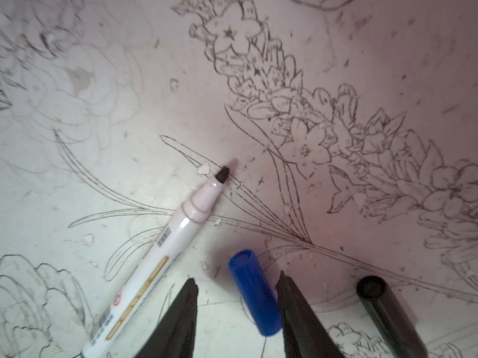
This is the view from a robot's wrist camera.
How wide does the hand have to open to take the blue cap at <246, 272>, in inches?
about 0.5 inches
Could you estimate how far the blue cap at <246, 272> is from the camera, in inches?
about 3.7 inches
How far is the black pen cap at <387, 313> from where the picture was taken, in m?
about 0.088 metres
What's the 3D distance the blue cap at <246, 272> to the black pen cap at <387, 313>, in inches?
about 2.4 inches
